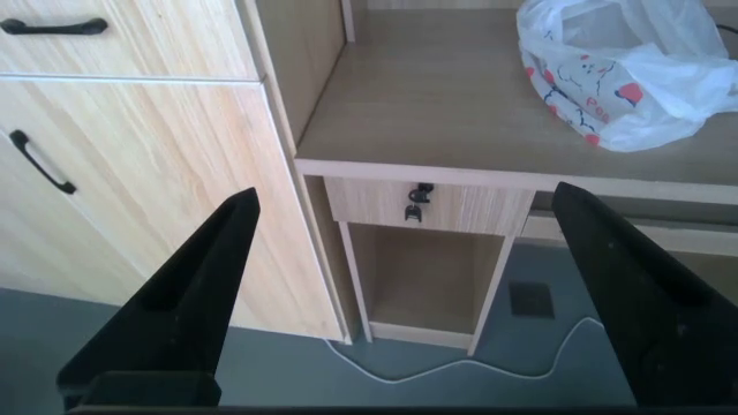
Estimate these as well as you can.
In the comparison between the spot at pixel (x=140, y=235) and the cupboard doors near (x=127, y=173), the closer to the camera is the cupboard doors near (x=127, y=173).
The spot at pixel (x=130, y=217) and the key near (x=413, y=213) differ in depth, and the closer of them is the key near (x=413, y=213).
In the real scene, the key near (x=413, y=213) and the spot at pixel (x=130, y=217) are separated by 0.52 metres, point to point.
